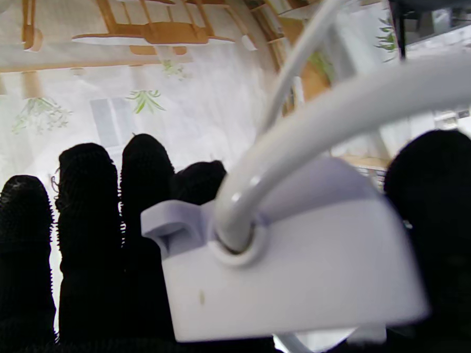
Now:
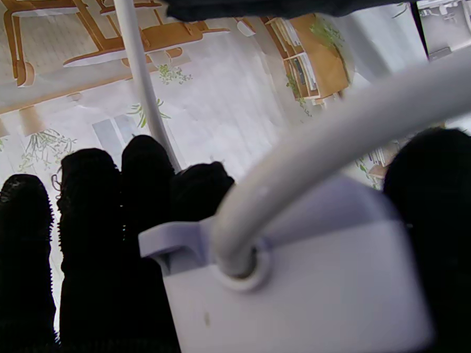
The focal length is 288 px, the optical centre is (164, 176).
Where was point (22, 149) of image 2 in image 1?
[18, 111]
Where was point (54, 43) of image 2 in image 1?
[67, 17]
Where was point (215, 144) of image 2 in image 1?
[203, 143]
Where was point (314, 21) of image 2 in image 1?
[312, 51]
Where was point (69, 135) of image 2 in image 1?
[65, 107]
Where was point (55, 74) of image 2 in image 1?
[63, 46]
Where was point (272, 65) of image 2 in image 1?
[266, 82]
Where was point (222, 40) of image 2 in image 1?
[225, 48]
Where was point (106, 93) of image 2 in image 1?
[109, 75]
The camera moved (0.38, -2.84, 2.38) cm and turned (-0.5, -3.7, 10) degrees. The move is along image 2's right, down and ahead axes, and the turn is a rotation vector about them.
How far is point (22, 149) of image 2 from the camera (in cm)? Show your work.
Match in image 1: (18, 111)
Lens distortion: small
With the camera's turn undone = (18, 111) rotated by (0.5, 3.7, -10) degrees = (31, 134)
Disparity in y = 134 − 149 = -15 px
Pixels from centre = 134 − 176 = -42 px
Depth = (focal length × move down − pixels from centre × move ahead) / disparity = (288 × (-2.84) − (-42) × 2.38) / (-15) = (-817.92 − (-99.96)) / (-15) = -717.96 / (-15) = 47.9 cm
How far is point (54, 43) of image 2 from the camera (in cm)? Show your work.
Match in image 1: (67, 17)
Lens distortion: small
With the camera's turn undone = (67, 17) rotated by (0.5, 3.7, -10) degrees = (61, 35)
Disparity in y = 35 − 43 = -8 px, too small to triangulate
Estimated depth ≈ 54.5 cm
